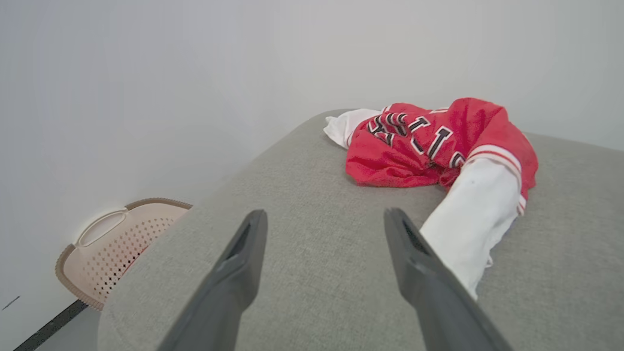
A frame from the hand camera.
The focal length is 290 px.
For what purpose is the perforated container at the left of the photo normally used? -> Holding laundry or other household items.
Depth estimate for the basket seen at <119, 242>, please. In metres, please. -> The basket seen at <119, 242> sits 0.711 meters from the camera.
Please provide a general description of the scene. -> A crumpled red and white garment with lettering lies on a grey surface in front of a plain, pale wall. A beige basket with perforations stands beyond the surface on the left. Two dark gripper fingers extend into view from the bottom of the photo.
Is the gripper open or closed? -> The gripper is open.
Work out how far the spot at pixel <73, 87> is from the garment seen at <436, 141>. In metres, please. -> The vector from the spot at pixel <73, 87> to the garment seen at <436, 141> has a length of 0.674 meters.
